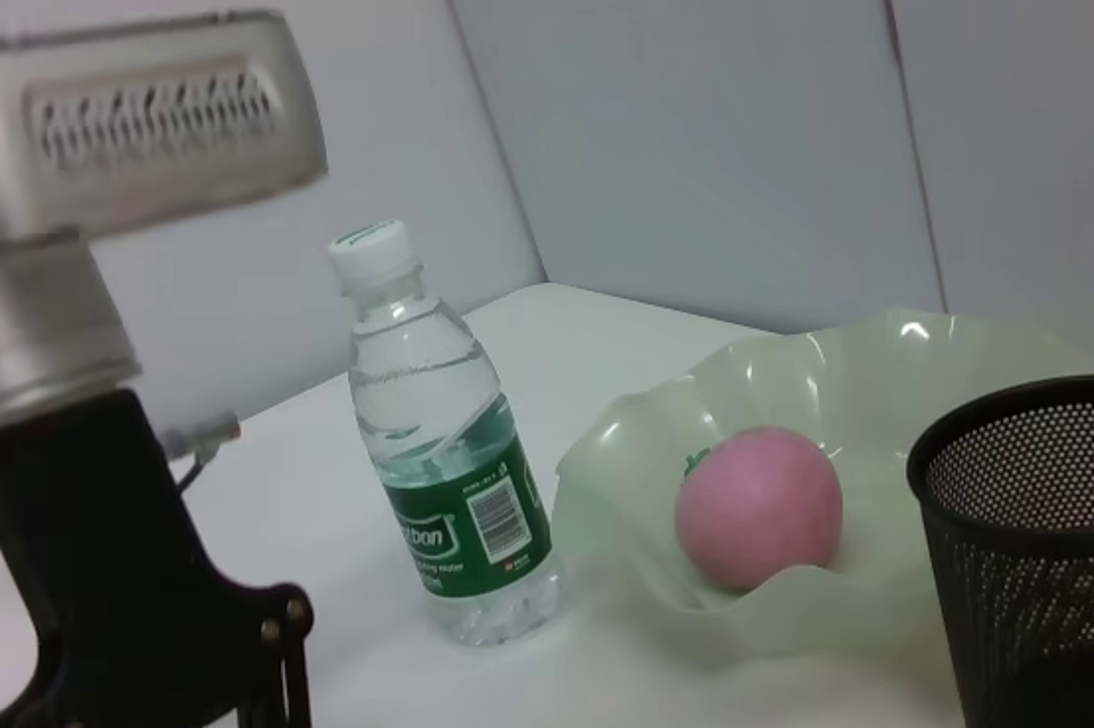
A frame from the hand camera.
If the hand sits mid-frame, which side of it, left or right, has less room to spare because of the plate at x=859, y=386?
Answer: right
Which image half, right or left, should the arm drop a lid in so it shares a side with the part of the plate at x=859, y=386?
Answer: right
